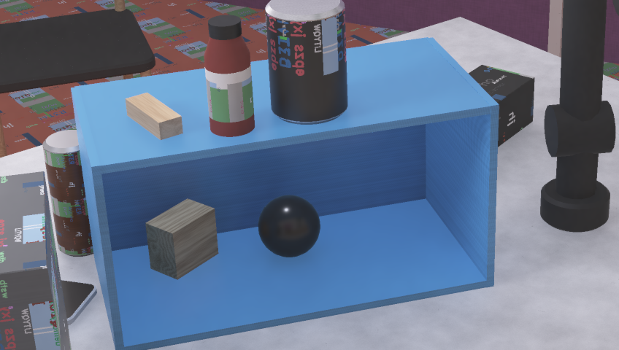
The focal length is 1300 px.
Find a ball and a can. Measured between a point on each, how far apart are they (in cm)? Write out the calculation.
Ball: pixel (289, 226), depth ≈ 135.3 cm
Can: pixel (68, 193), depth ≈ 138.8 cm
Gap across the image ≈ 24.0 cm
Depth gap = 138.8 - 135.3 = 3.5 cm
Total distance = √(gap across the image² + depth gap²) = √(24.0² + 3.5²) = 24.3 cm
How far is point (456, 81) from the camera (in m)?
1.301
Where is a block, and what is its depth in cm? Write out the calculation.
Position in the image: (154, 116)
Edges: (145, 128), (162, 104)
Size in pixels = √((162 - 145)² + (128 - 104)²) = 29 px
Real size ≈ 2.9 cm
Distance = focal length · real size / size in pixels = 1300 · 2.9 / 29 = 130.0 cm
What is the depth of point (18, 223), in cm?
106.6
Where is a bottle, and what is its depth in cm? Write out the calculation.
Position in the image: (228, 78)
Edges: (224, 15), (233, 136)
Size in pixels = √((233 - 224)² + (136 - 15)²) = 121 px
Real size ≈ 11.2 cm
Distance = focal length · real size / size in pixels = 1300 · 11.2 / 121 = 120.3 cm
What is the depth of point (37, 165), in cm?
163.4
